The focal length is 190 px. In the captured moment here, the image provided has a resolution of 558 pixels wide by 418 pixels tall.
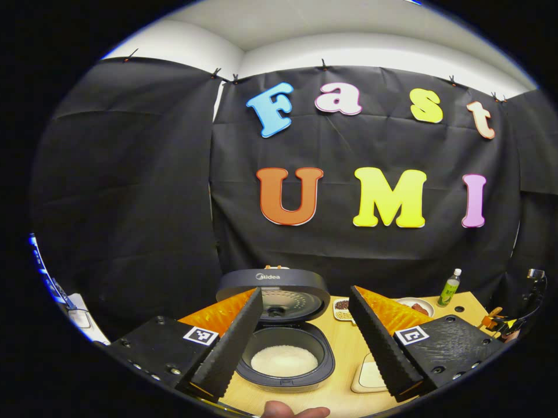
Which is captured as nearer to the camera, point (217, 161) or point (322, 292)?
point (322, 292)

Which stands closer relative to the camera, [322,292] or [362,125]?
[322,292]

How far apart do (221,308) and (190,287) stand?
0.901 m

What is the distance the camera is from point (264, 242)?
2.895ft

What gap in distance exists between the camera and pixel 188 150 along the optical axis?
79.4 centimetres

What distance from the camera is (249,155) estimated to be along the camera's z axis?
0.885 meters

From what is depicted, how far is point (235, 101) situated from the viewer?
0.879 meters

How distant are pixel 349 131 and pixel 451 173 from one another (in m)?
0.530

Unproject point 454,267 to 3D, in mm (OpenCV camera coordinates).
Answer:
(818, 325, 543)

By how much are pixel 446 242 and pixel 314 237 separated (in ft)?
2.073

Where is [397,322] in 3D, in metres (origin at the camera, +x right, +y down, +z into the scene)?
(0.063, 0.074, 0.070)

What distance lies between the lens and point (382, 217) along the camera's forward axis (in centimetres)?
71.1

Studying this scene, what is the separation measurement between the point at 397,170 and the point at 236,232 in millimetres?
841

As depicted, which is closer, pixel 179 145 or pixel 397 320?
pixel 397 320

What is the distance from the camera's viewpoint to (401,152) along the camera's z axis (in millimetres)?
645

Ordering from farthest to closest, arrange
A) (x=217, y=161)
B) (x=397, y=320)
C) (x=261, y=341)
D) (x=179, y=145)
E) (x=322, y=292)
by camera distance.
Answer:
(x=217, y=161)
(x=179, y=145)
(x=261, y=341)
(x=322, y=292)
(x=397, y=320)

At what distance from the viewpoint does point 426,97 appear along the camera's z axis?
0.524m

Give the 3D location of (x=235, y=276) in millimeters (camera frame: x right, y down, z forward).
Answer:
(-74, 122, 275)

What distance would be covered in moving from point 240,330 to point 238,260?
910 mm

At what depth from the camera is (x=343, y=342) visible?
1.324 ft

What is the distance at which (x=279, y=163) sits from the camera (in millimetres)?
842

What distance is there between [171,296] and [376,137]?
4.224 ft

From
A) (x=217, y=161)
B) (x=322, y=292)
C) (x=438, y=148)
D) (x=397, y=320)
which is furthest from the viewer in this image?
(x=217, y=161)
